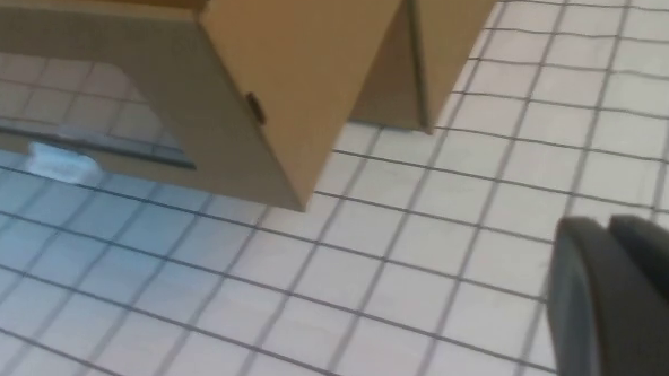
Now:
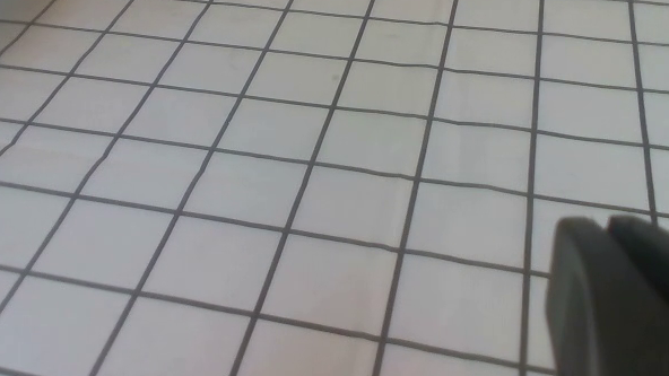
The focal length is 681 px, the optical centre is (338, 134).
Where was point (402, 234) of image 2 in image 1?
out of view
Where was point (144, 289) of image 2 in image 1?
out of view
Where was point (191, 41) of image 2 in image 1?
[413, 211]
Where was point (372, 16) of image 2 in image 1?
[579, 193]
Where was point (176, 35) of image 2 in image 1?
[401, 204]
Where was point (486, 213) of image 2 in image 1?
out of view
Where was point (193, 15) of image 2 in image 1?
[414, 181]
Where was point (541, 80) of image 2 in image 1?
out of view
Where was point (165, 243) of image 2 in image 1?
out of view
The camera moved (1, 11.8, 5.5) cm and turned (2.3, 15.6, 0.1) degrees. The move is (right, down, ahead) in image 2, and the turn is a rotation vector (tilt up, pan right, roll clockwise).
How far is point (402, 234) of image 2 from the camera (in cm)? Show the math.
Same point in image 1: out of view, so can't triangulate
Depth ~ 27.1 cm
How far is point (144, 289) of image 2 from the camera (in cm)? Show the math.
Same point in image 1: out of view, so can't triangulate
Depth ~ 26.0 cm
